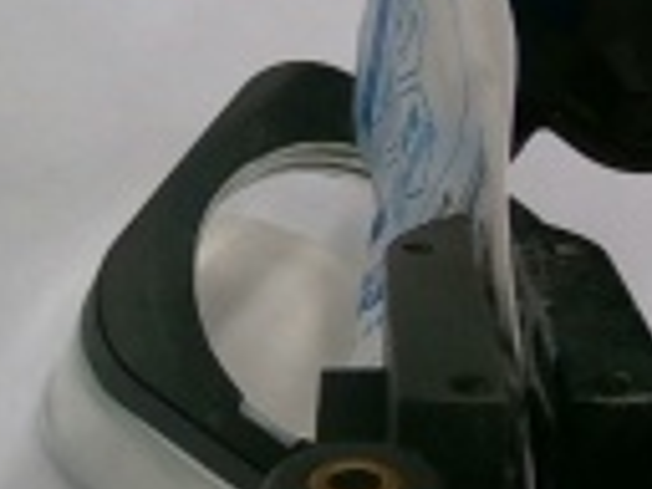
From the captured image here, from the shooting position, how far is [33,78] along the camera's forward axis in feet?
0.908

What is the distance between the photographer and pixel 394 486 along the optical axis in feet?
0.243

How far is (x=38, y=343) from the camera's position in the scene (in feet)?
0.824

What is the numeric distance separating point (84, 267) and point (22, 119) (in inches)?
1.58

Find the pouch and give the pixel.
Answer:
[435, 43]

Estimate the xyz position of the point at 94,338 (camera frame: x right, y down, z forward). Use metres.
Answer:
(-0.037, 0.015, 0.177)

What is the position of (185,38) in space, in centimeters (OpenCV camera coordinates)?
(-3.7, -5.4, 29.7)

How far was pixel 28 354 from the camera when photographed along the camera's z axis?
0.249 m

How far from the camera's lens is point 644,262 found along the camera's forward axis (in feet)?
1.053

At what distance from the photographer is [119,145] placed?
278mm

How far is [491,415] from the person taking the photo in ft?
0.276

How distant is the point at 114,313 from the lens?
17.4 cm
